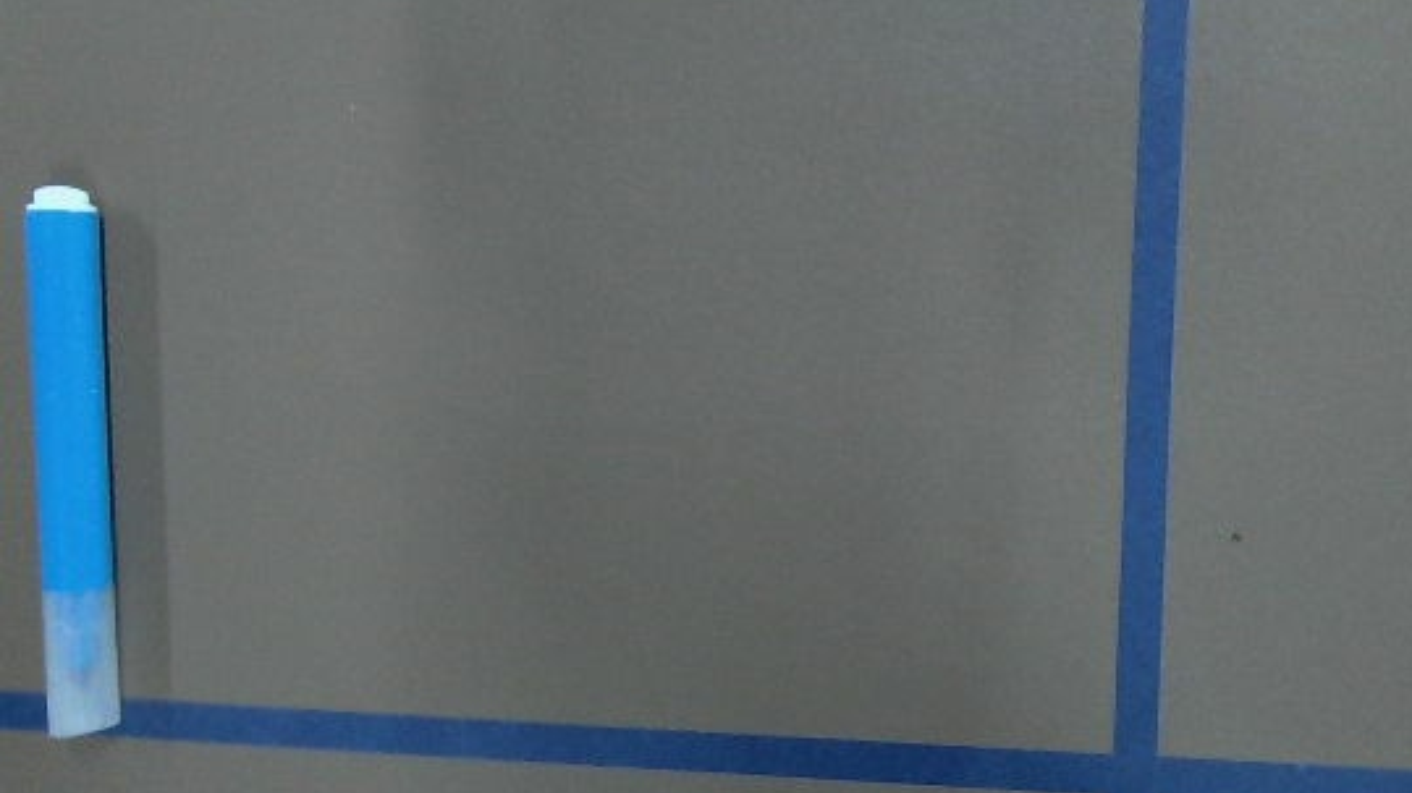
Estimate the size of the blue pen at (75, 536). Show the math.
True size: about 13.5 cm
Opposite edges: (61, 186), (83, 733)
Size in pixels = sqrt((83 - 61)^2 + (733 - 186)^2) = 547 px
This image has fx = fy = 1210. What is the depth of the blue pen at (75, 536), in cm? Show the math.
Depth = focal length * true size / size in pixels = 1210 * 13.5 / 547 = 29.9 cm
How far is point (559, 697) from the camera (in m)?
0.295
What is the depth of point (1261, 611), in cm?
27.9
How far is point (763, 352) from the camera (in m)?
0.287
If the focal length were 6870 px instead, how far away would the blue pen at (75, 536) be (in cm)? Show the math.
Depth = focal length * true size / size in pixels = 6870 * 13.5 / 547 = 169.6 cm
